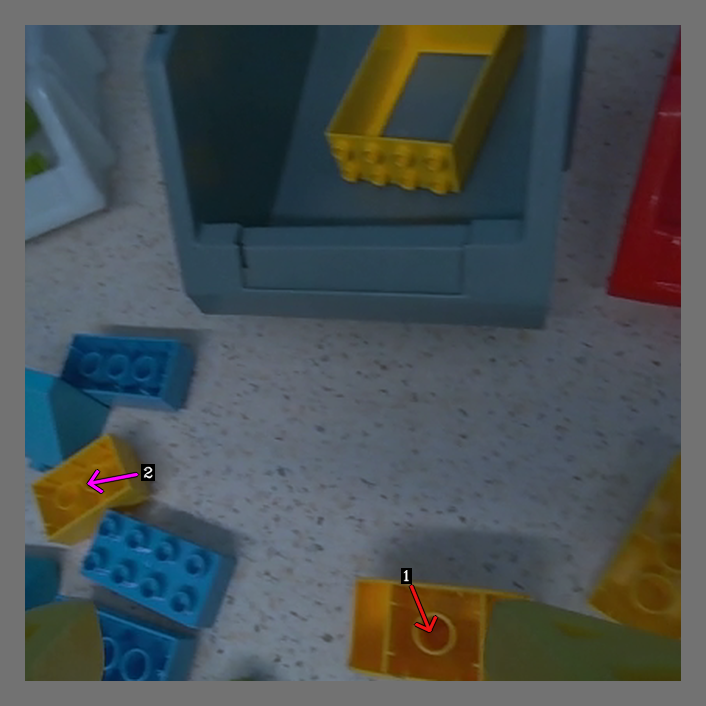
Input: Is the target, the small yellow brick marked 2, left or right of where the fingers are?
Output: Left
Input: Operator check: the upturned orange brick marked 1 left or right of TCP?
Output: Right
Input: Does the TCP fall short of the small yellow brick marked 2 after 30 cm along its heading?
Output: No
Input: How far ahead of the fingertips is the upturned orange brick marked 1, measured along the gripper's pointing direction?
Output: 8.1 cm
